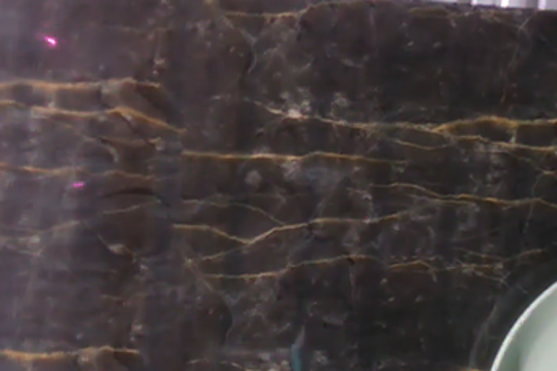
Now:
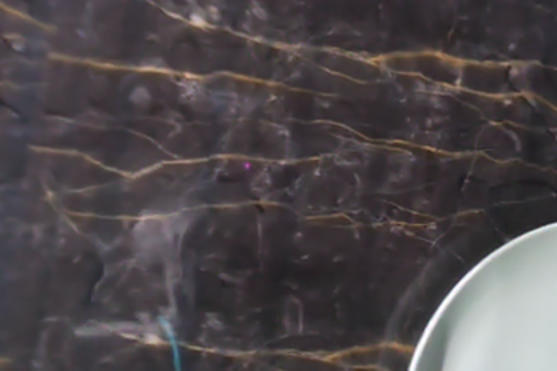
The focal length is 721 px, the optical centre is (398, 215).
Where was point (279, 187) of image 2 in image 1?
[366, 242]
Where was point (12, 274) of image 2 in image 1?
[163, 326]
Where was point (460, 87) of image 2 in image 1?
[515, 144]
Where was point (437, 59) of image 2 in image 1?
[493, 123]
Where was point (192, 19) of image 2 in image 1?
[290, 113]
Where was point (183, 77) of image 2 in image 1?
[285, 159]
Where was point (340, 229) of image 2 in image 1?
[419, 274]
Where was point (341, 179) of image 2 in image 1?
[417, 232]
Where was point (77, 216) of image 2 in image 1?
[210, 277]
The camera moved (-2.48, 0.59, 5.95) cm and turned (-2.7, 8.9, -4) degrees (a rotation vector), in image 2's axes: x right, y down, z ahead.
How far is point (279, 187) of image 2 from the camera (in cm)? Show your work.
Same point in image 1: (366, 242)
Lens distortion: small
Without the rotation = (366, 242) rotated by (2.7, -8.9, 4) degrees = (252, 202)
Parallax in x = 252 - 279 = -27 px
Pixels from centre = 252 - 398 = -146 px
Depth = (focal length · move right - pixels from centre · move ahead) / parallax = (721 · (-2.48) - (-146) · 5.95) / (-27) = (-1788.08 - (-868.7)) / (-27) = -919.38 / (-27) = 34.1 cm
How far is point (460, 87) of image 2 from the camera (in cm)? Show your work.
Same point in image 1: (515, 144)
Lens distortion: small
Without the rotation = (515, 144) rotated by (2.7, -8.9, 4) degrees = (408, 115)
Parallax in x = 408 - 460 = -52 px
Pixels from centre = 408 - 398 = 10 px
Depth = (focal length · move right - pixels from centre · move ahead) / parallax = (721 · (-2.48) - 10 · 5.95) / (-52) = (-1788.08 - 59.5) / (-52) = -1847.58 / (-52) = 35.5 cm
